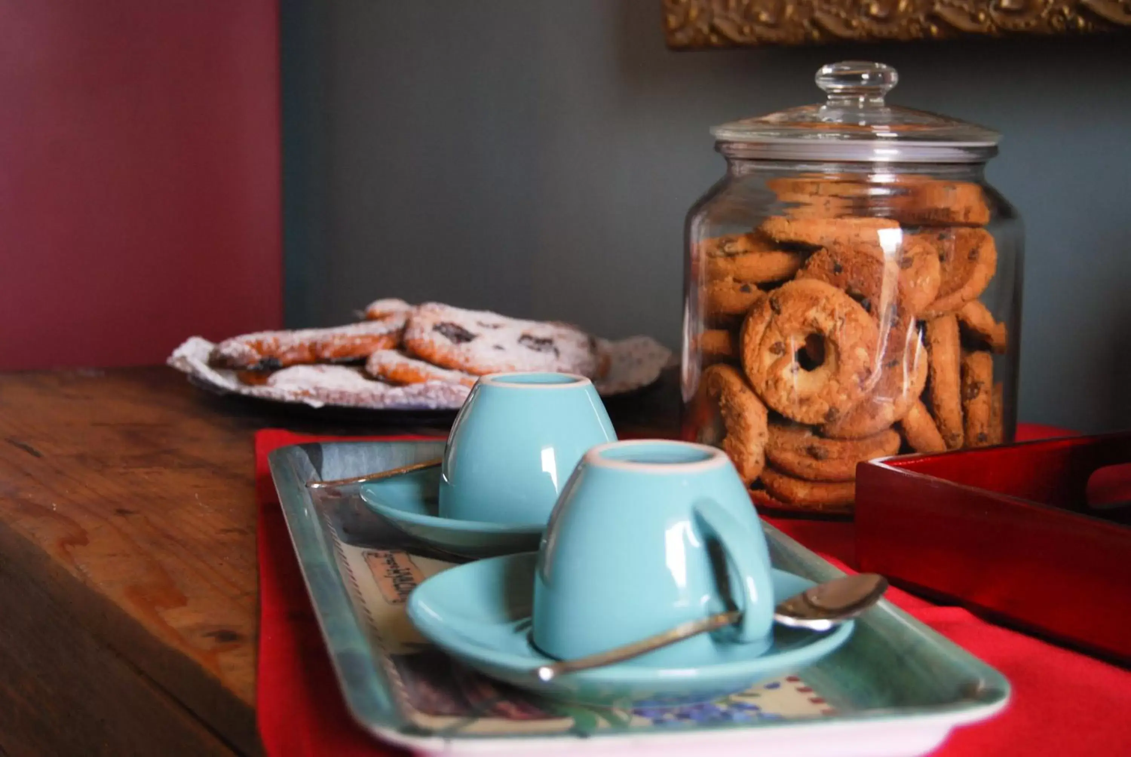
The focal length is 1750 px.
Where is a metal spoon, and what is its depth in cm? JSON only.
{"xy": [785, 613], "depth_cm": 56.8}
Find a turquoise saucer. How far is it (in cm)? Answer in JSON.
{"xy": [509, 654], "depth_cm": 54.5}
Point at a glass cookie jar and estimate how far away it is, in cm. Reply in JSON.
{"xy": [847, 293], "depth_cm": 77.6}
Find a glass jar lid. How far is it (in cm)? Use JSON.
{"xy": [856, 127], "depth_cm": 78.2}
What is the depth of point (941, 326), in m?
0.79
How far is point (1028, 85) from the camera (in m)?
0.98
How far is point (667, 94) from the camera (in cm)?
124.0
